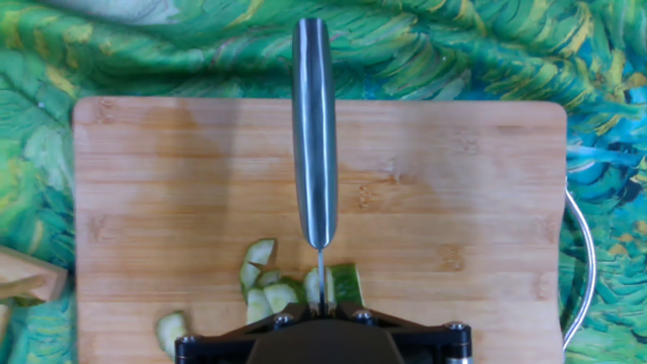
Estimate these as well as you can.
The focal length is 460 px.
Please report the distance between the lens and the point at (566, 94).

~0.333 metres.

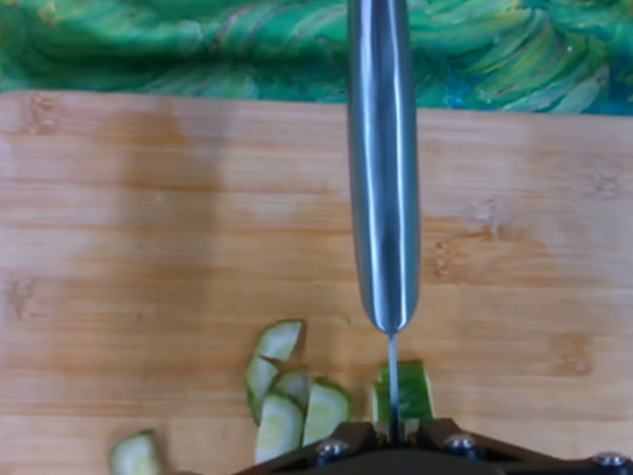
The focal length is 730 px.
Please report the distance between the lens and the point at (2, 196).

~0.335 metres.

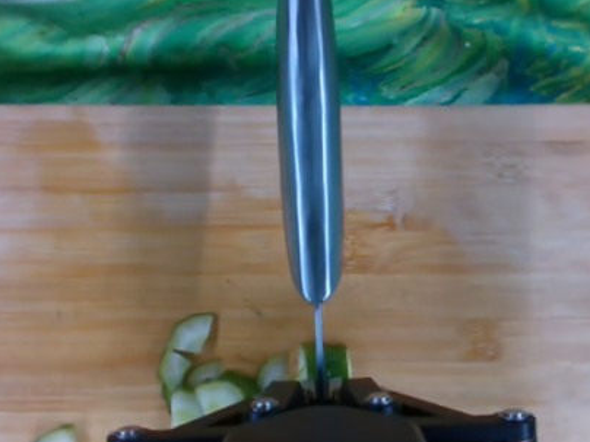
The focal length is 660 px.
Please report the distance between the lens and the point at (392, 70).

~0.313 metres.

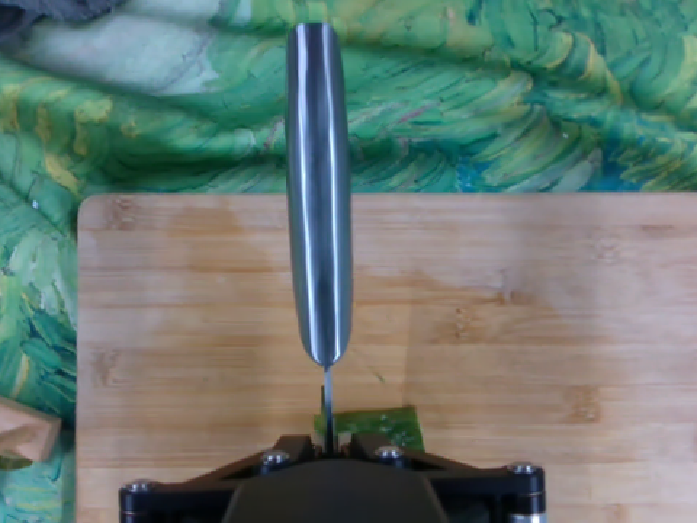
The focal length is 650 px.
Please report the distance between the lens and the point at (234, 330).

~0.336 metres.

